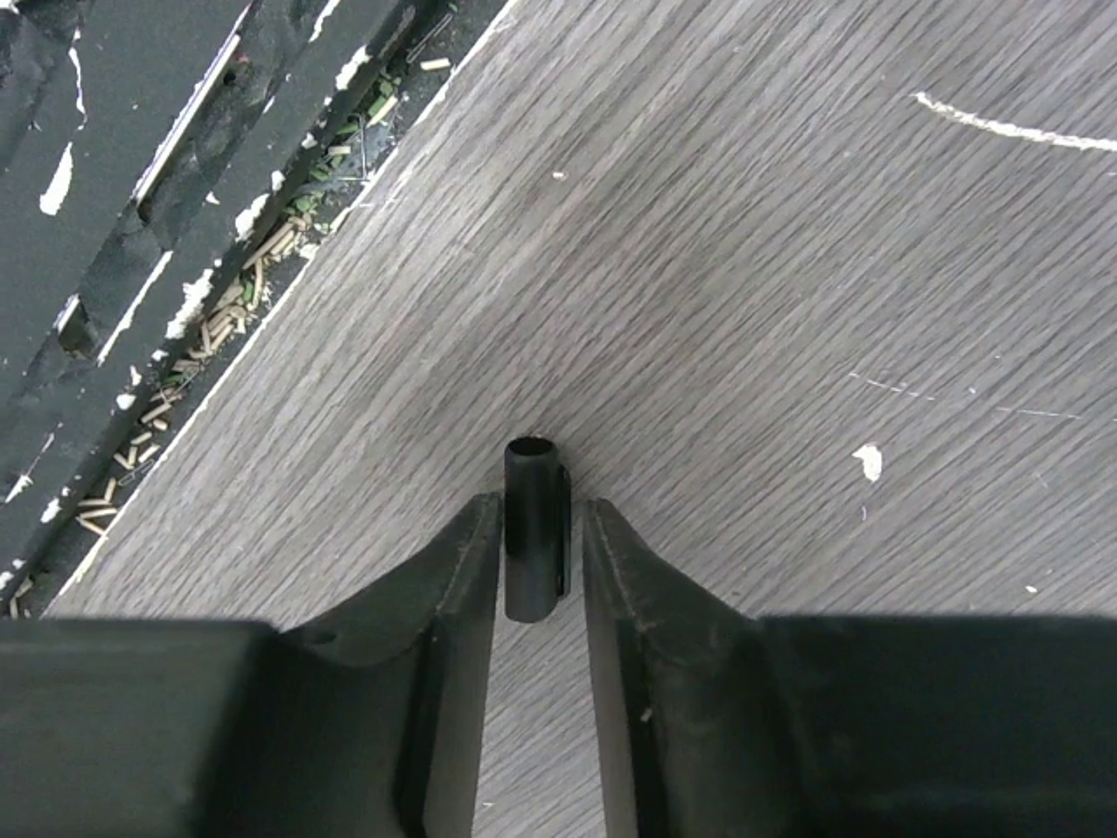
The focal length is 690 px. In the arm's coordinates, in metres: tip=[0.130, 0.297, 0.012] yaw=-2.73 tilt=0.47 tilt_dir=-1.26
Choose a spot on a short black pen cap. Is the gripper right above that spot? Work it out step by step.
Short black pen cap: pixel (536, 550)
Where the gripper would land: (539, 509)
Error right in the image ≈ -0.001 m
Error up in the image ≈ -0.006 m
Image right, in the arm's axes = (cos(yaw), sin(yaw)) = (cos(-2.73), sin(-2.73)) = (-0.916, -0.400)
Image up, in the arm's axes = (-sin(yaw), cos(yaw)) = (0.400, -0.916)
Move = error right × image right + error up × image up = -0.001 × (-0.916, -0.400) + (-0.006) × (0.400, -0.916) = (-0.001, 0.006) m
New position = tip + move = (0.130, 0.297) + (-0.001, 0.006) = (0.129, 0.303) m
Distance to move = √((-0.001)² + 0.006²) = 0.006 m
Lined up (within 0.02 m)? 0.006 < 0.02, so yes
